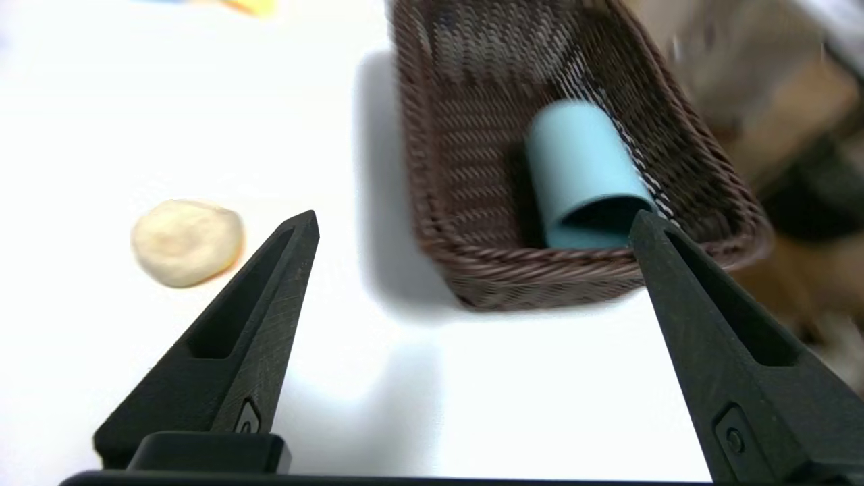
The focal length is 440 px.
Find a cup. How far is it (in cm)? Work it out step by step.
Position in the image: (582, 169)
Endpoints: (537, 204), (628, 153)
Apparent span = √((628 − 537)² + (204 − 153)²) = 104 px
True span ≈ 7.6 cm
Distance from the camera = focal length × true span / apparent span = 440 × 7.6 / 104 = 32.2 cm
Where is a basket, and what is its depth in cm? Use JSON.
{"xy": [466, 156], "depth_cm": 39.7}
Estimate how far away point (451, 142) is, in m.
0.40
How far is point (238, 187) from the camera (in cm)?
34.2
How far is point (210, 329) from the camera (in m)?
0.09
